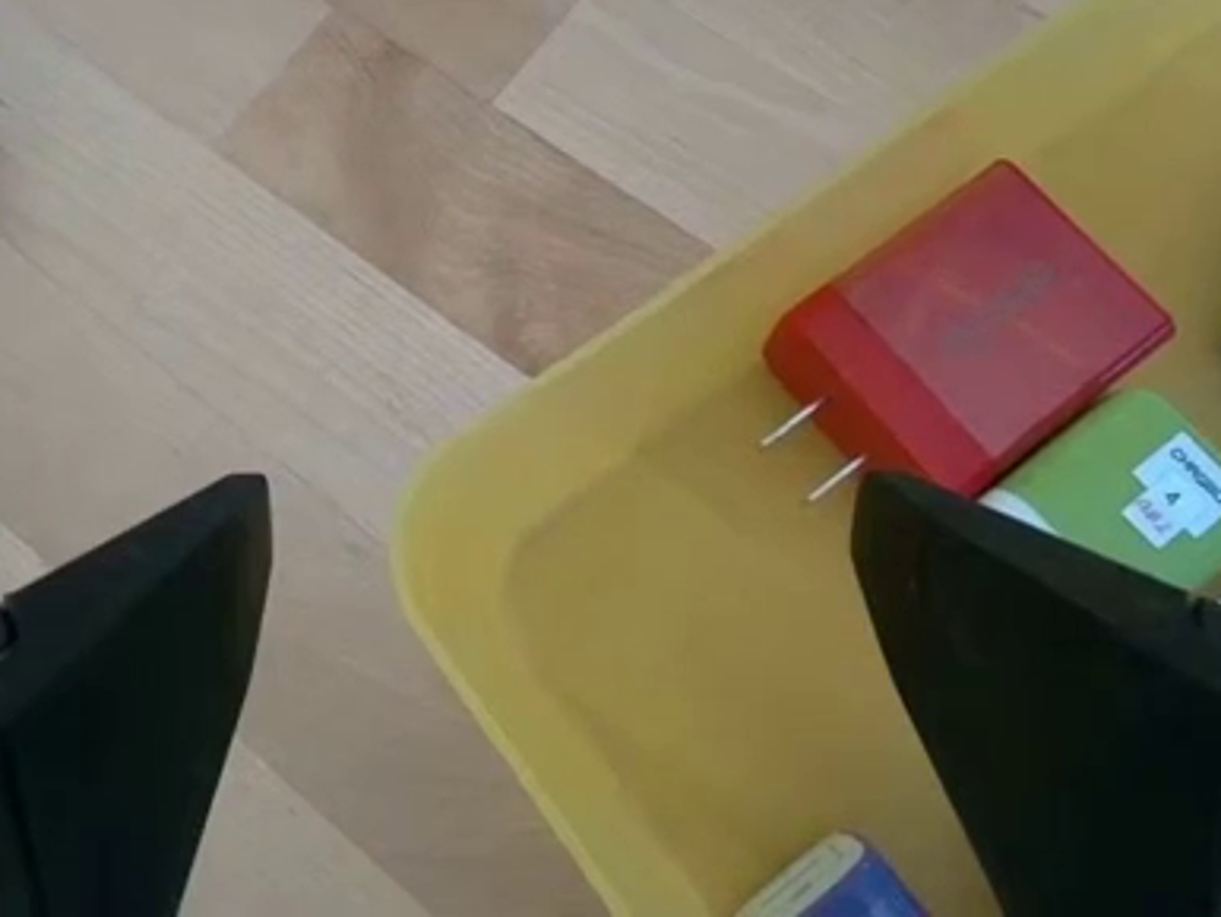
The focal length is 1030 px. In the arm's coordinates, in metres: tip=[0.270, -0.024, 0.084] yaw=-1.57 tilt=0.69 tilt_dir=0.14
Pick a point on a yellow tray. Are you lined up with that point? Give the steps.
Yellow tray: pixel (643, 539)
Spot straight below the gripper: (593, 600)
Offset right in the image ≈ 0.011 m
Offset up in the image ≈ 0.012 m
Image right, in the arm's axes = (cos(yaw), sin(yaw)) = (cos(-1.57), sin(-1.57)) = (0.001, -1.000)
Image up, in the arm's axes = (-sin(yaw), cos(yaw)) = (1.000, 0.001)
Move = offset right · image right + offset up · image up = 0.011 · (0.001, -1.000) + 0.012 · (1.000, 0.001) = (0.012, -0.011) m
Target = tip + move = (0.270, -0.024) + (0.012, -0.011) = (0.282, -0.035) m
Length of the move = √(0.012² + (-0.011)²) = 0.016 m
Lined up (within 0.02 m)? 0.016 < 0.02, so yes
